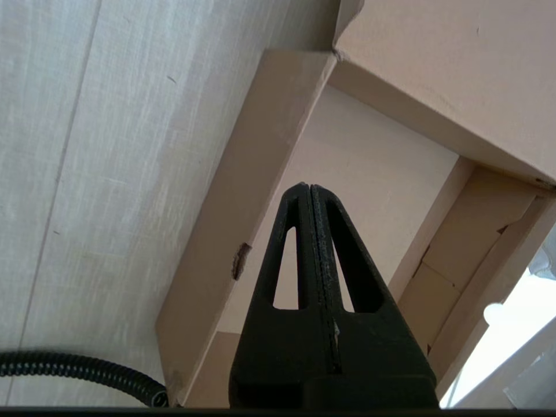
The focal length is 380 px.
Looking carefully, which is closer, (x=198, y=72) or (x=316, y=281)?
(x=316, y=281)

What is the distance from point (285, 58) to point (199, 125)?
9.7cm

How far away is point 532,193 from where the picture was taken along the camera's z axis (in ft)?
1.22

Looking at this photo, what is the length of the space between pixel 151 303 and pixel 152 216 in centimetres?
9.6

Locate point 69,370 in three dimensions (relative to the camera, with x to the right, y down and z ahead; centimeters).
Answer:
(-20.0, 15.6, 35.3)

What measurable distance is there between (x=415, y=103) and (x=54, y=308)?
0.35 meters

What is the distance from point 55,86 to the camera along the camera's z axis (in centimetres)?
27.6

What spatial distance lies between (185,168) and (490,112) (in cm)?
25.5

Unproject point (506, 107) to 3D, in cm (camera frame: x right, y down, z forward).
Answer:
(18.1, -8.0, 29.5)

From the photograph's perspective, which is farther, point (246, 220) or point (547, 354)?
point (547, 354)

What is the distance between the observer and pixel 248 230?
0.25 meters

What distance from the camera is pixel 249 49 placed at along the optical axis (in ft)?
1.04

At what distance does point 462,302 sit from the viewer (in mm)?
418

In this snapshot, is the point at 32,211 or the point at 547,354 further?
the point at 547,354

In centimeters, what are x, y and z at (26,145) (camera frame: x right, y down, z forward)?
(-19.2, -4.9, 28.4)

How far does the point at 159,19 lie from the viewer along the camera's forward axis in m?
0.28

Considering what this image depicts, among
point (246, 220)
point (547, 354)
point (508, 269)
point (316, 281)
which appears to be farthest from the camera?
point (547, 354)

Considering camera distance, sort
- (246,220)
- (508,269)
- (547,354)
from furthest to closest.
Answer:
(547,354) → (508,269) → (246,220)

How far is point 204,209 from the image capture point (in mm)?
348

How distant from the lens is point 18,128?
10.95 inches

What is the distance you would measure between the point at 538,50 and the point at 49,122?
391mm

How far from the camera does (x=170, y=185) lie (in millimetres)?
336

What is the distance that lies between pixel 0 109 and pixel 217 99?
0.16m
